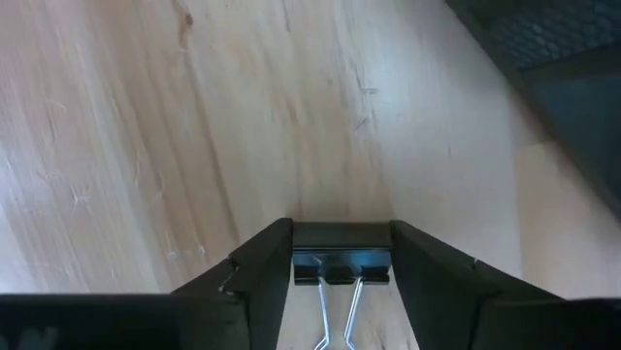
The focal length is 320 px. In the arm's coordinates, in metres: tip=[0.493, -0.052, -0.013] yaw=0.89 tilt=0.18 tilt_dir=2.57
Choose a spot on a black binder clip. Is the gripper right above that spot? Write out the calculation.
Black binder clip: at (342, 252)
Going straight down, the gripper lands at: (341, 230)
Gap right in the picture ≈ -0.001 m
Gap up in the picture ≈ 0.000 m
Picture right, in the arm's axes = (cos(yaw), sin(yaw)) = (cos(0.89), sin(0.89)) = (0.629, 0.777)
Picture up, in the arm's axes = (-sin(yaw), cos(yaw)) = (-0.777, 0.629)
Move = gap right × picture right + gap up × picture up = -0.001 × (0.629, 0.777) + 0.000 × (-0.777, 0.629) = (-0.001, -0.001) m
Goal = tip + move = (0.493, -0.052) + (-0.001, -0.001) = (0.492, -0.053) m
Distance to move = √((-0.001)² + (-0.001)²) = 0.001 m
Lined up (within 0.02 m)? 0.001 < 0.02, so yes
